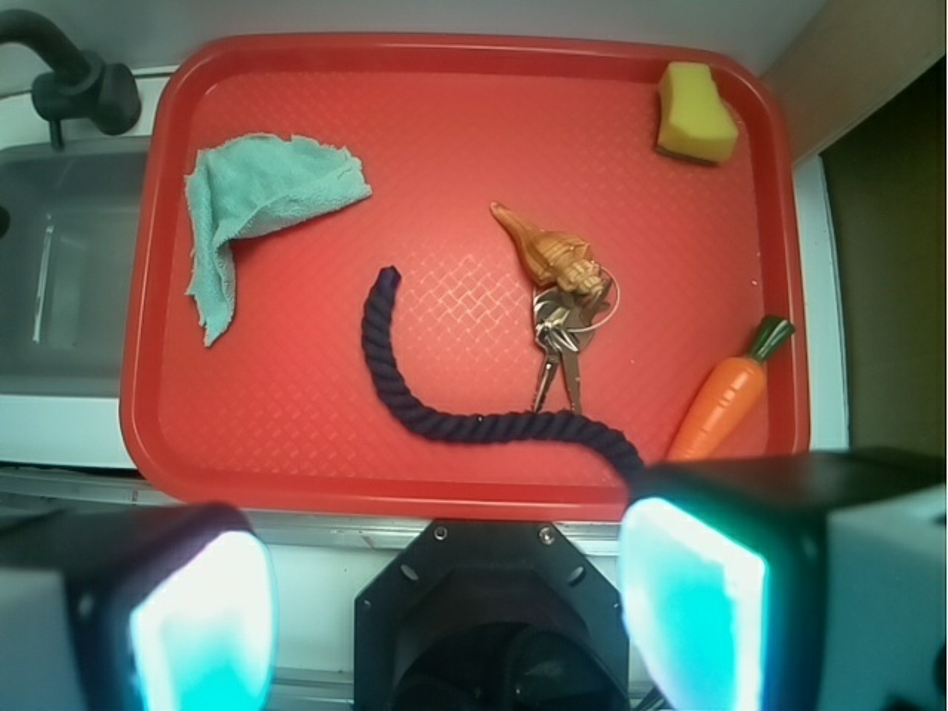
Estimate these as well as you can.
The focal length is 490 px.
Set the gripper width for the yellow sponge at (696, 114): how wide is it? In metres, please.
0.042

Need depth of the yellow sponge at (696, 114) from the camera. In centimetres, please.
28.9

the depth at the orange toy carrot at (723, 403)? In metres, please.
0.280

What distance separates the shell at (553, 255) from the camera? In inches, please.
10.6

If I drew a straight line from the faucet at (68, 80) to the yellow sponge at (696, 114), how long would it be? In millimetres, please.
384

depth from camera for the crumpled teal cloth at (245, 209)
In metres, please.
0.294

